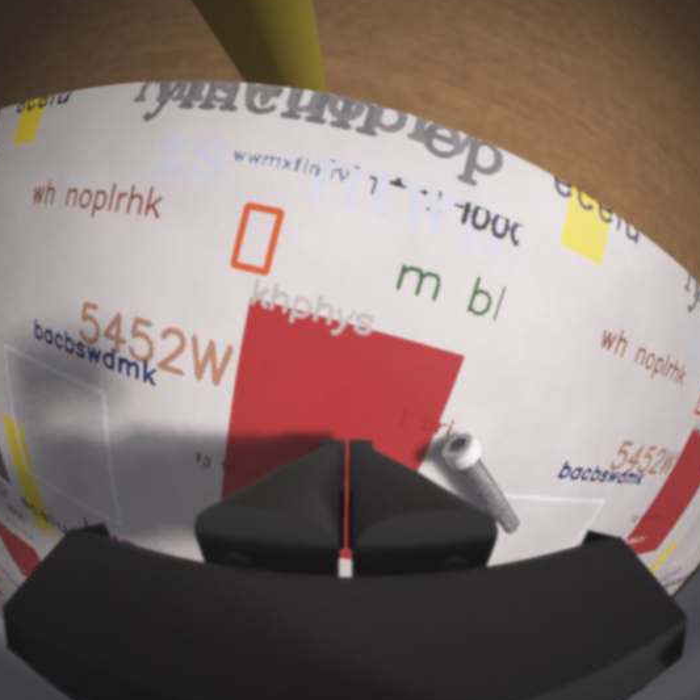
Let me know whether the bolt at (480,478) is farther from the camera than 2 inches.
Yep
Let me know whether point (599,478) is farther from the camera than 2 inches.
Yep
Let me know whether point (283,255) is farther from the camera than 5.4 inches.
Nope
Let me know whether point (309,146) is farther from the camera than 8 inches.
Nope
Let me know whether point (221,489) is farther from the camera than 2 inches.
Yep
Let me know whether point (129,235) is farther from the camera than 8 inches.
Nope
